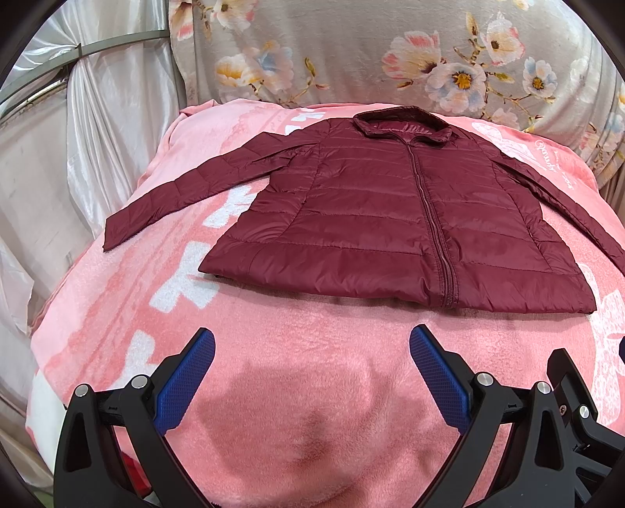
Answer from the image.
| point (284,149) vs point (277,418) depth delta | 11 inches |
| the pink blanket at (296,383) camera range | 8 inches |
| the pink blanket at (296,383) distance from point (422,249) | 7 inches |
| lens-to-point (134,179) distance | 20 inches |
| line length point (134,179) to point (490,324) | 32 inches |
| range point (361,177) to point (244,404) | 14 inches |
